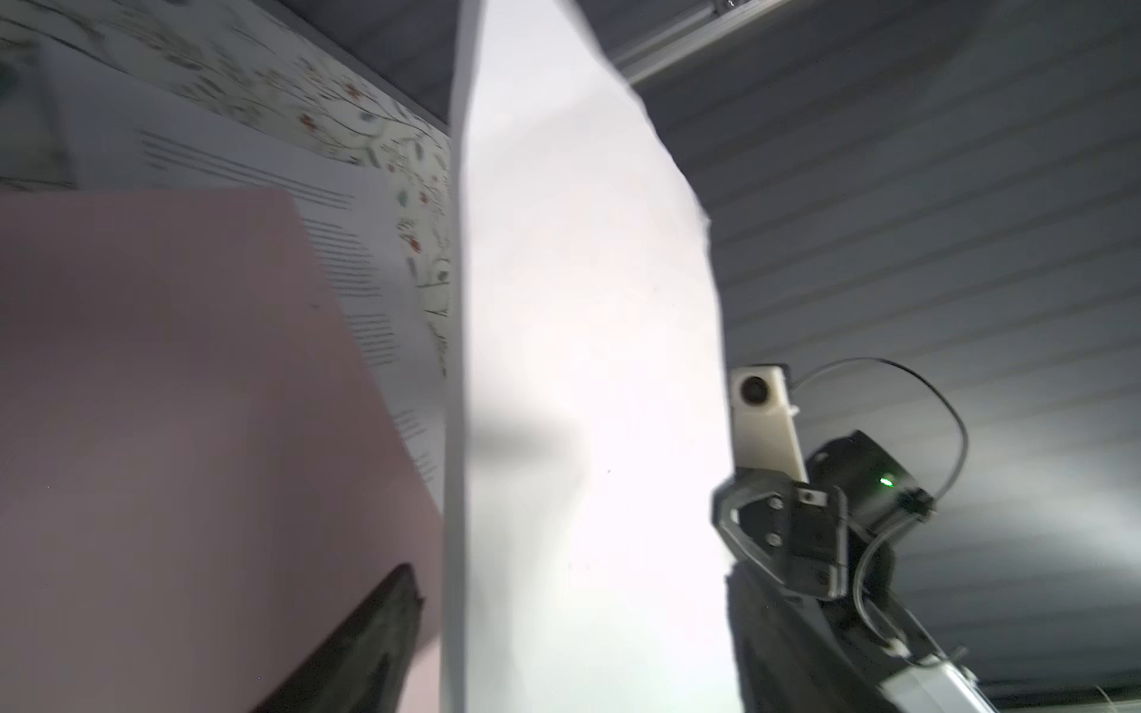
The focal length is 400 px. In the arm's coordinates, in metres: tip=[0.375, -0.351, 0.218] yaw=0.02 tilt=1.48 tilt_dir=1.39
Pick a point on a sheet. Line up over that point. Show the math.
Sheet: at (140, 139)
Going straight down, the gripper lands at: (103, 698)
Offset right in the image ≈ -0.141 m (measured in the arm's xy plane; from this camera angle, the point appears right of the landing spot)
Offset up in the image ≈ 0.197 m
Image right, in the arm's axes = (cos(yaw), sin(yaw)) = (cos(0.02), sin(0.02)) = (1.000, 0.020)
Image up, in the arm's axes = (-sin(yaw), cos(yaw)) = (-0.020, 1.000)
Move = offset right × image right + offset up × image up = -0.141 × (1.000, 0.020) + 0.197 × (-0.020, 1.000) = (-0.145, 0.194) m
Target = tip + move = (0.375, -0.351) + (-0.145, 0.194) = (0.230, -0.157) m
Length of the move = √((-0.145)² + 0.194²) = 0.242 m
Lined up already (within 0.02 m)? 0.242 ≥ 0.02, so no
